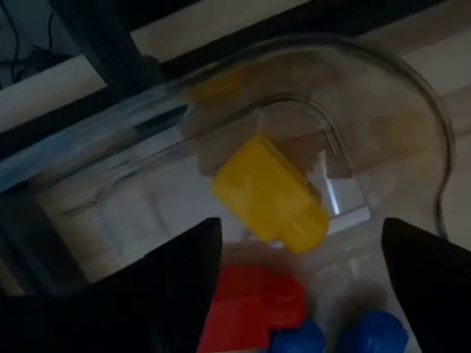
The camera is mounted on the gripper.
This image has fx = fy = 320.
Compute the displacement from the fingertips to the red block at (251, 304) in the end-effector frame. Measure in cm. -> left 2.3cm, down 5.5cm, forward 2.8cm
I need to know whether the chunky yellow block at (269, 191) is less than 5.5cm from the hand's fingertips. -> yes
